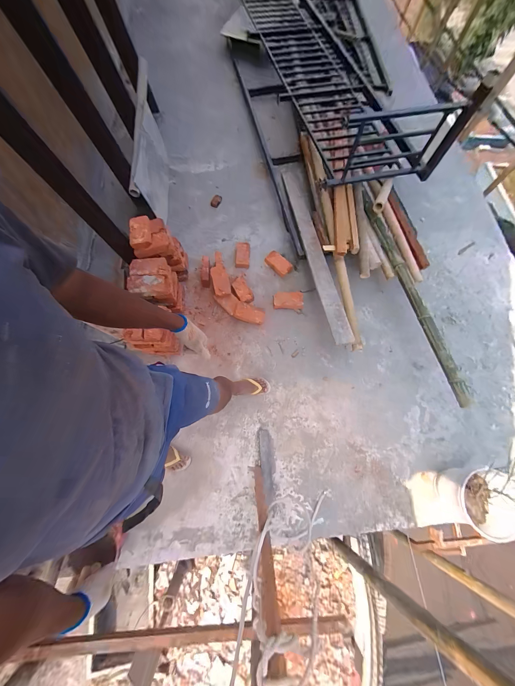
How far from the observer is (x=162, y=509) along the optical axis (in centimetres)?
123.2

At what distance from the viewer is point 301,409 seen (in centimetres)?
144.6

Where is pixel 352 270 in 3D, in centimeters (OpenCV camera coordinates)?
(67.4, -51.1, 168.5)

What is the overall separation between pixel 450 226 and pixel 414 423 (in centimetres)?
150.1

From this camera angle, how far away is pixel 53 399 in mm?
233

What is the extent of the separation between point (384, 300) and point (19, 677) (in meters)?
2.336

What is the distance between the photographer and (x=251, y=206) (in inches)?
73.14

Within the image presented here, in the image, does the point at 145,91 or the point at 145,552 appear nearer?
the point at 145,552

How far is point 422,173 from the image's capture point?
1.566m

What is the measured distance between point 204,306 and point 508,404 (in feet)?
6.558

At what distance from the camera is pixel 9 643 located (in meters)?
0.323

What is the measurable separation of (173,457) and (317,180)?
1.936m

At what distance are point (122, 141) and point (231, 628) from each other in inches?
105.35

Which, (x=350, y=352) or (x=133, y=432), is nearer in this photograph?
(x=133, y=432)

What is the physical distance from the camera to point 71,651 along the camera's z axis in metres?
0.865

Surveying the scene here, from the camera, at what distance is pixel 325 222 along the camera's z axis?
158.5 centimetres

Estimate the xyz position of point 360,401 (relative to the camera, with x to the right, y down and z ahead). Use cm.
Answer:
(63.5, 36.2, 146.9)

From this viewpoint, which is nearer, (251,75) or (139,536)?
(139,536)

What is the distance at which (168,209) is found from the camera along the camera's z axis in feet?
5.732

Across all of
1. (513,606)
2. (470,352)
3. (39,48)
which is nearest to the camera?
(39,48)

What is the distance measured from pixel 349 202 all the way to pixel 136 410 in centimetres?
169.5

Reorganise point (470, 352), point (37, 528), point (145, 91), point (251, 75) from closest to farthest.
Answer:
point (37, 528)
point (470, 352)
point (145, 91)
point (251, 75)

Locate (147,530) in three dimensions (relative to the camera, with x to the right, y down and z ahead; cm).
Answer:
(-55.2, 94.3, 119.5)
